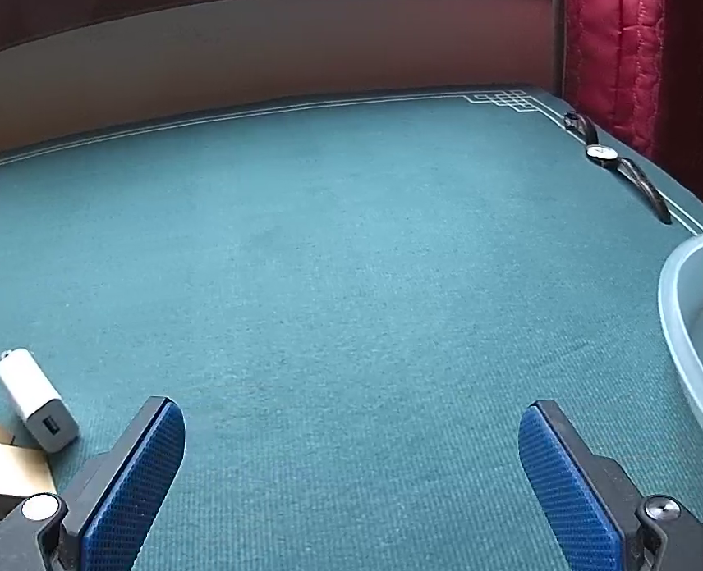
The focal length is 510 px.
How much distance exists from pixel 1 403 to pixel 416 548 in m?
0.217

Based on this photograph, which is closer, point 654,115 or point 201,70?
point 654,115

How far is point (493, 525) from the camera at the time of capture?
17.3cm

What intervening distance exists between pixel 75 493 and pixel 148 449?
0.021m

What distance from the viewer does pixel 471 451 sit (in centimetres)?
20.0

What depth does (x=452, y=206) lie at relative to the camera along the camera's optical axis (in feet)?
1.152

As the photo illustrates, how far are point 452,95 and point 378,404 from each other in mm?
436

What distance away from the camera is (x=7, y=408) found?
0.214 m

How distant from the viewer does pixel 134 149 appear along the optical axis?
0.453 m

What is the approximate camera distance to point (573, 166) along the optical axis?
0.402 m

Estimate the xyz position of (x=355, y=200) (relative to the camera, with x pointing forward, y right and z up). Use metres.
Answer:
(0.359, 0.003, 0.061)

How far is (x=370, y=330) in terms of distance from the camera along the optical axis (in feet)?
0.850

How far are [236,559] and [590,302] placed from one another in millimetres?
227

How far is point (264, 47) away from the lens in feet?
1.749

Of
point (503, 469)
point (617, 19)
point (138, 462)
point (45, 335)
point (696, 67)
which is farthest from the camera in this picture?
point (617, 19)

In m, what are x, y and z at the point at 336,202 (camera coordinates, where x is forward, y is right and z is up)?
(0.360, -0.011, 0.060)

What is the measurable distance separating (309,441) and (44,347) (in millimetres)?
165

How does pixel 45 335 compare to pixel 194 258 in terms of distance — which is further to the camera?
pixel 194 258

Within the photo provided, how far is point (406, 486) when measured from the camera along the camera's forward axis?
7.45 inches

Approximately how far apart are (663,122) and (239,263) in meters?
0.401

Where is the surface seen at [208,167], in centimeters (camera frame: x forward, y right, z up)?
(40.9, -12.2, 10.0)

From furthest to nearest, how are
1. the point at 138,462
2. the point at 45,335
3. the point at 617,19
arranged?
the point at 617,19, the point at 45,335, the point at 138,462

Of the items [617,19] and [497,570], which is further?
[617,19]
